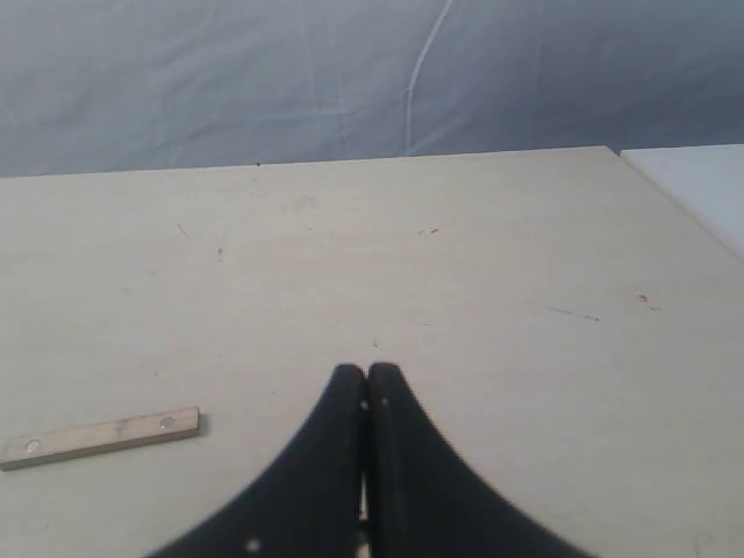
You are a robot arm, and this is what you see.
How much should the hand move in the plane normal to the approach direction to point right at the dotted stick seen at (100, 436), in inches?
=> left by 6.1 inches, down by 5.7 inches
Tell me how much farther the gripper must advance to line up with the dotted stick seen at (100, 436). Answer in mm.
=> 180 millimeters
